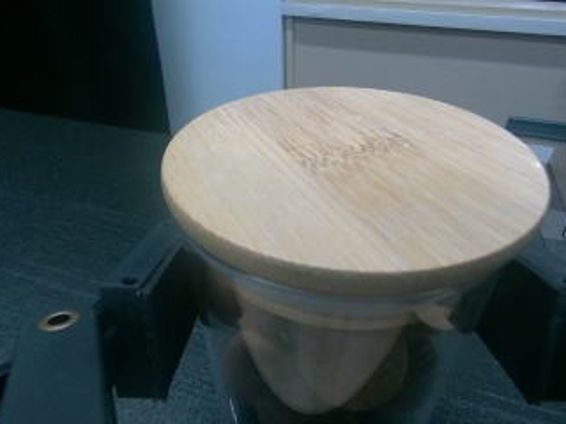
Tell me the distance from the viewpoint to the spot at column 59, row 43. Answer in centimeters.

129.9 cm

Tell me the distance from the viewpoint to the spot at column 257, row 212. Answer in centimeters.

6.1 cm

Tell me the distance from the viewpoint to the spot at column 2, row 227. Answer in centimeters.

22.0 cm

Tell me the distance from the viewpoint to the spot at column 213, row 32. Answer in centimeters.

152.8 cm

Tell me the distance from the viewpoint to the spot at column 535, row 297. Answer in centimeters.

7.2 cm

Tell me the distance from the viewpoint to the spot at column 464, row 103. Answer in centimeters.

136.7 cm

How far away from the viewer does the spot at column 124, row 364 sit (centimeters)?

7.2 cm

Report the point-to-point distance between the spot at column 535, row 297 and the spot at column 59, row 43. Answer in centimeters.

157.3 cm

